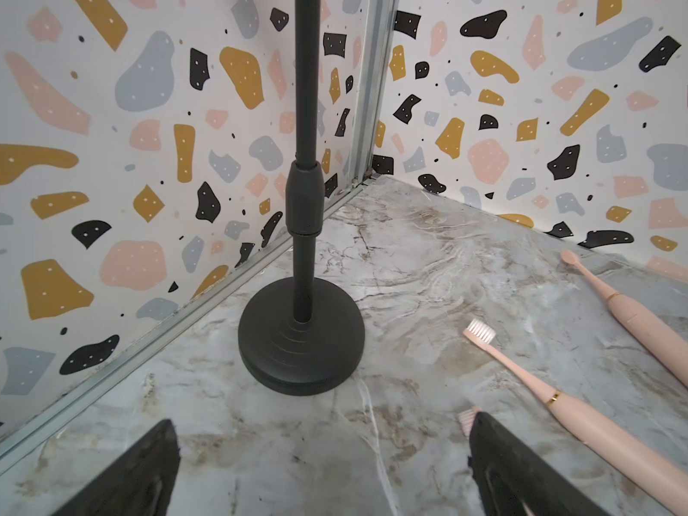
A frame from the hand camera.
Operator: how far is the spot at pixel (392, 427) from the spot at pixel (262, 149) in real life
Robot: Around 30.8 cm, point to point.
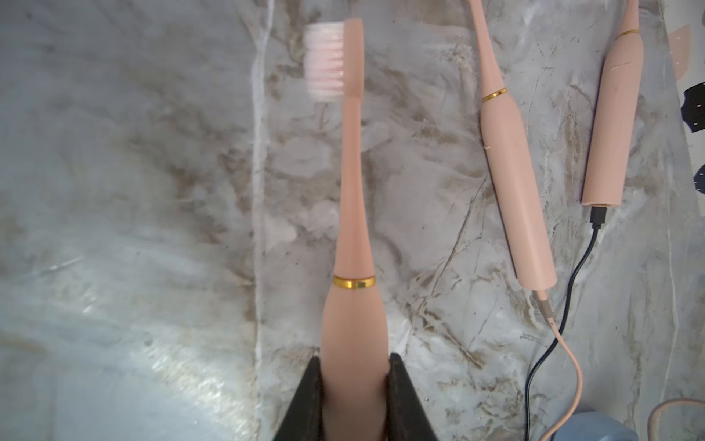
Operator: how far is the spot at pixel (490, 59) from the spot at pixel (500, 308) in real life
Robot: Around 16.8 cm, point to point.
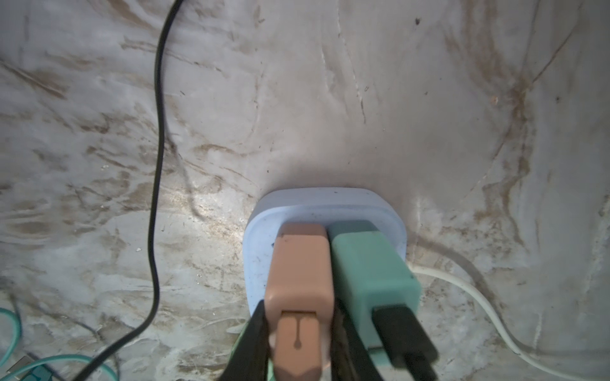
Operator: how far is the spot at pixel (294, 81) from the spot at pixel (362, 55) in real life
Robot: Around 4.0 cm, point to point.
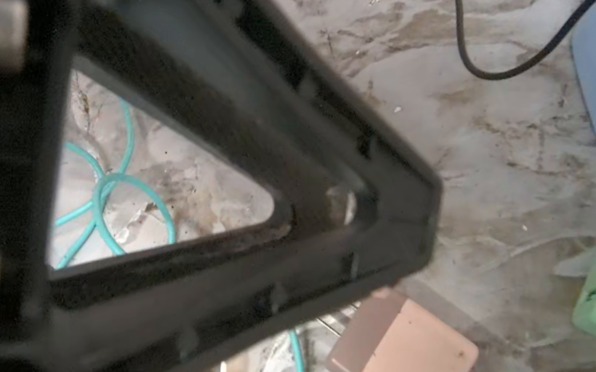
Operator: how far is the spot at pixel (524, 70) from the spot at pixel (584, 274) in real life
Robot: Around 9.0 cm, point to point.
